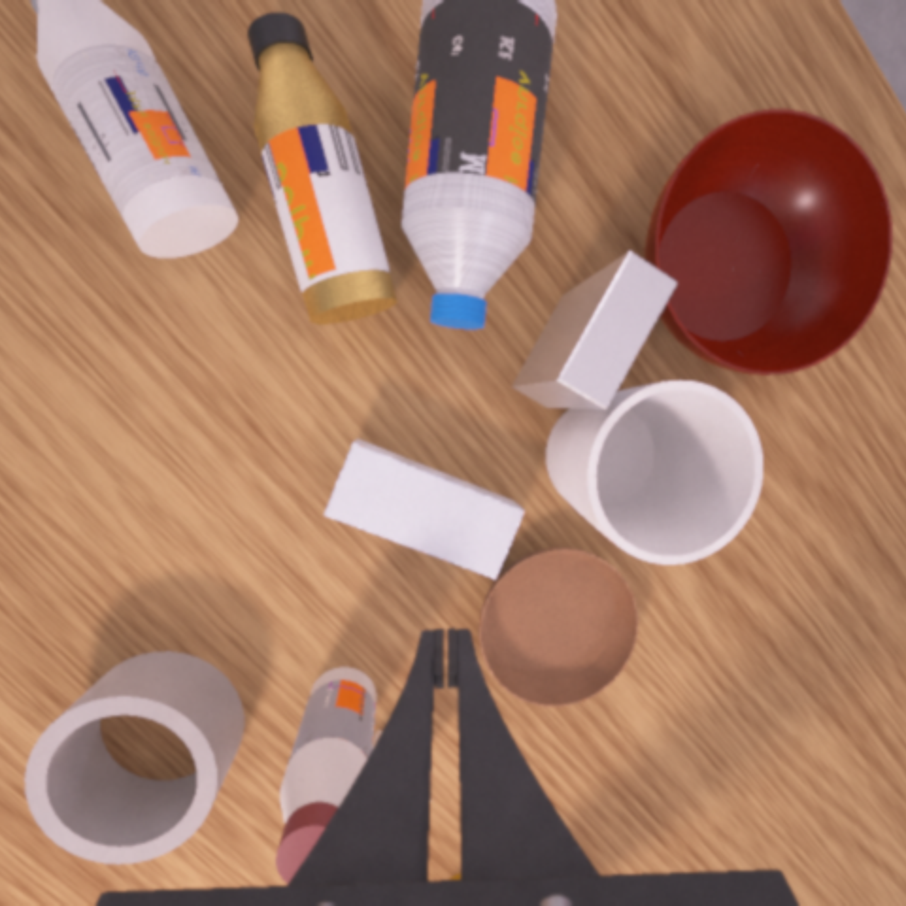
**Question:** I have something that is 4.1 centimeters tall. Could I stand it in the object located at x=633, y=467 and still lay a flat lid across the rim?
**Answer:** Yep

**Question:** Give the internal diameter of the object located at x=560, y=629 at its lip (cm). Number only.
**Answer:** 10.1

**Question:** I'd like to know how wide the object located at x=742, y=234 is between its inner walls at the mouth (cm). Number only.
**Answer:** 13.7

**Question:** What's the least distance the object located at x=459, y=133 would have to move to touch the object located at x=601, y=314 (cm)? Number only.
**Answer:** 3.6

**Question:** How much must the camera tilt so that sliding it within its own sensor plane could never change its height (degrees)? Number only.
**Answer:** 8

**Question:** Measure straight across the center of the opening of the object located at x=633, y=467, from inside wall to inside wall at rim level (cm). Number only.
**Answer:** 8.1

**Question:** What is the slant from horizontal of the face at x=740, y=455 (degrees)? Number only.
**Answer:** 88

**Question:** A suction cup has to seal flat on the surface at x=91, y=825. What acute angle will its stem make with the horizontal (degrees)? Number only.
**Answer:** 0

